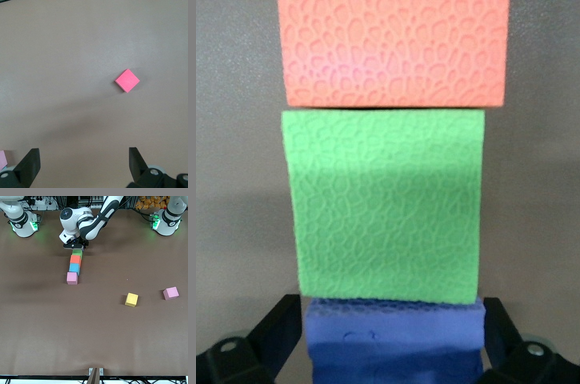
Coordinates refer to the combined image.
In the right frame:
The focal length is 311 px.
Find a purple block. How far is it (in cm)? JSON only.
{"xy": [392, 340], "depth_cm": 10.7}
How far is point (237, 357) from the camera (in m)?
0.098
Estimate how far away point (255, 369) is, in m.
0.086
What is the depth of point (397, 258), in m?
0.099
